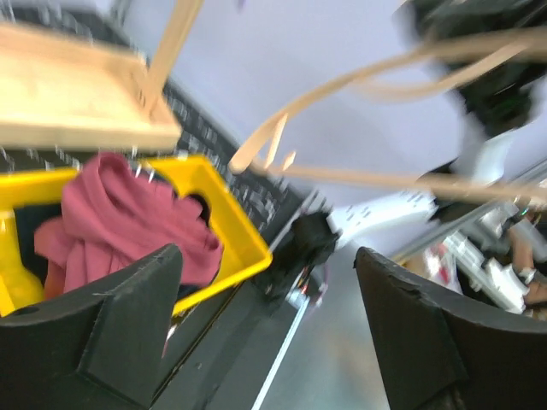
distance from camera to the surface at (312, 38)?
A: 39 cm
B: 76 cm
B
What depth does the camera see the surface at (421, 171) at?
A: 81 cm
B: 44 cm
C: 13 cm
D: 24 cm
A
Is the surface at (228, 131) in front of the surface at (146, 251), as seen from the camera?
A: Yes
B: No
B
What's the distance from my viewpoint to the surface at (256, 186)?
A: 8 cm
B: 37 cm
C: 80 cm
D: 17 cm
C
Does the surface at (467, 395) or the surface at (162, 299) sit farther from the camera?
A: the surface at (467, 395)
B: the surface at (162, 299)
B
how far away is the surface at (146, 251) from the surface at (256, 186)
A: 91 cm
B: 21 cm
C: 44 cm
C
